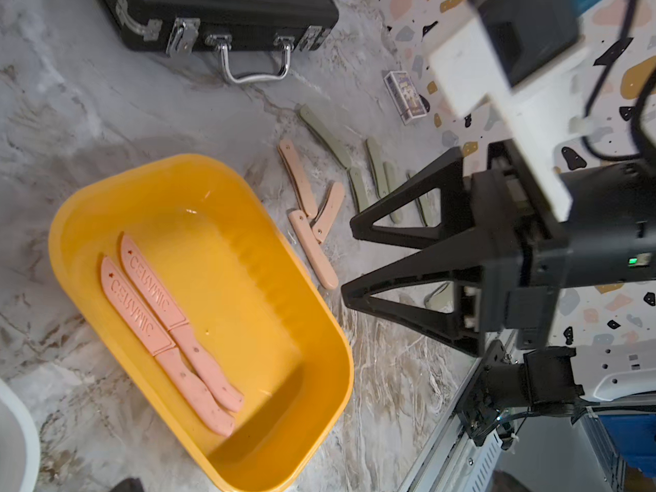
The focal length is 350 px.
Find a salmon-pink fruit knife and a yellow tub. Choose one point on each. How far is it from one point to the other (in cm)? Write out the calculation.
Salmon-pink fruit knife: at (118, 289), depth ~ 27.5 cm
Yellow tub: at (187, 208), depth ~ 32.3 cm
Offset across the image ~ 8.0 cm
Depth offset = 32.3 - 27.5 = 4.8 cm
Straight-line distance = sqrt(offset across the image**2 + depth offset**2) = sqrt(8.0**2 + 4.8**2) = 9.3 cm
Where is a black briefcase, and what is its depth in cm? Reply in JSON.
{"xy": [176, 16], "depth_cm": 32.0}
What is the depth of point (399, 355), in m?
0.475
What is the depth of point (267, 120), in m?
0.431
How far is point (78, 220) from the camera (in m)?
0.235
